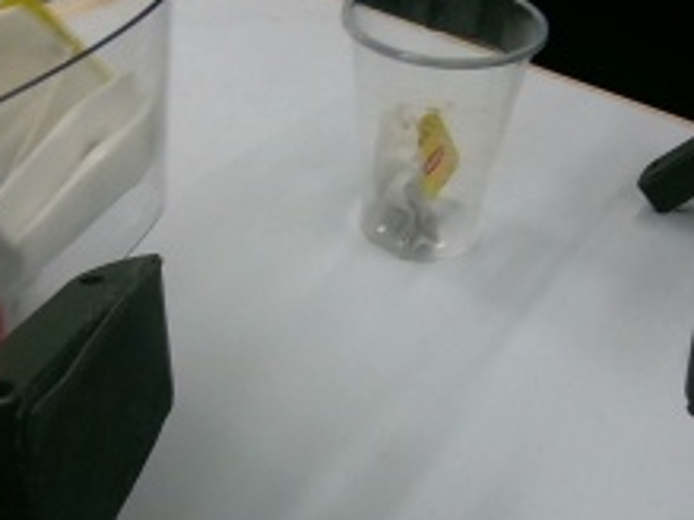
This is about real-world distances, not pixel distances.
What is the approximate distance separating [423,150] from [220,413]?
0.370 feet

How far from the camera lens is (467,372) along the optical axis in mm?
241

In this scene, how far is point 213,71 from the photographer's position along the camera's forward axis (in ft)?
1.300

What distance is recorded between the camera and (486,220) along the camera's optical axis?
0.996 ft

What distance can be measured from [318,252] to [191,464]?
104mm

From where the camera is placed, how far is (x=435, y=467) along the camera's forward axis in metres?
0.214

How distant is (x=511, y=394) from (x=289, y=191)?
0.138 metres

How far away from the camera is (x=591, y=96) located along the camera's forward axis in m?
0.391

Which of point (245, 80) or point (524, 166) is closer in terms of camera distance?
point (524, 166)

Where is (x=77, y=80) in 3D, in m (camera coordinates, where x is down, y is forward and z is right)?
(-0.033, 0.127, -0.049)

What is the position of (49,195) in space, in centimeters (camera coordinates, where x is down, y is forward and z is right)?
(-1.2, 12.6, -5.4)

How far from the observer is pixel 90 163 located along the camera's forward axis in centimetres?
13.1

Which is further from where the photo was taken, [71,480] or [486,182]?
[486,182]

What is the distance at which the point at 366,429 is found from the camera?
0.224 meters

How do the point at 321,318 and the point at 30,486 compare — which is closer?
the point at 30,486

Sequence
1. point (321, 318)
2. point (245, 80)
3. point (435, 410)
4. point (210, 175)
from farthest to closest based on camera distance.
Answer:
point (245, 80) > point (210, 175) > point (321, 318) > point (435, 410)

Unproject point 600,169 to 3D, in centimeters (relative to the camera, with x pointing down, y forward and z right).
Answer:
(-4.5, 33.6, 12.6)

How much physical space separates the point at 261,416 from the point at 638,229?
187mm

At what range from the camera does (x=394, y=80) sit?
224 mm

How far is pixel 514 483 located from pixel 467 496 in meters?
0.016

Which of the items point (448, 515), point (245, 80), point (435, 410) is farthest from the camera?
point (245, 80)

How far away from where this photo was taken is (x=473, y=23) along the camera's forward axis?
260mm

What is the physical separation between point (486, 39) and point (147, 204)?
16.1cm
